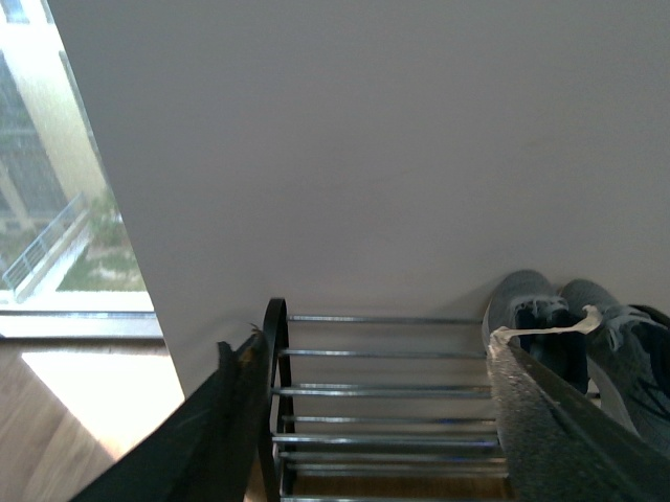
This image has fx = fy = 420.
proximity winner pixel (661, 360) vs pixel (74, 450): pixel (661, 360)
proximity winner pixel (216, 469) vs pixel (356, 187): pixel (216, 469)
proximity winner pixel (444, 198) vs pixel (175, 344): pixel (444, 198)
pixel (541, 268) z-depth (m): 0.536
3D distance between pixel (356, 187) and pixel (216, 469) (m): 0.431
